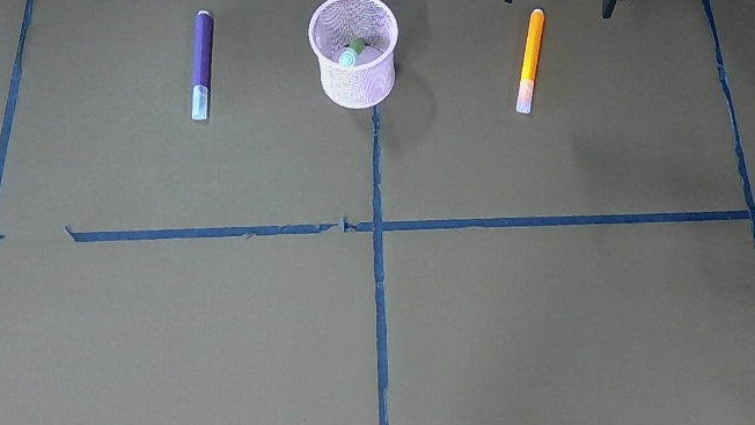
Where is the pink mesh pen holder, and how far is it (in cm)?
(354, 35), 90.1 cm
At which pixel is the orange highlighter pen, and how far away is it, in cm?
(535, 37), 92.7 cm
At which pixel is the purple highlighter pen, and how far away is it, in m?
(203, 50), 0.901 m
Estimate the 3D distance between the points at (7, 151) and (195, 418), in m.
0.352
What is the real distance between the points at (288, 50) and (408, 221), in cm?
24.6
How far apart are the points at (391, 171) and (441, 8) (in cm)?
21.5
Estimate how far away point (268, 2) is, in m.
0.939
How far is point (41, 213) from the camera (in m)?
0.823
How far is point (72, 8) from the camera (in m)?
0.923
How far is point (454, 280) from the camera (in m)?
0.815
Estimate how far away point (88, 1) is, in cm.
92.9
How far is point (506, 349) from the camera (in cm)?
78.8
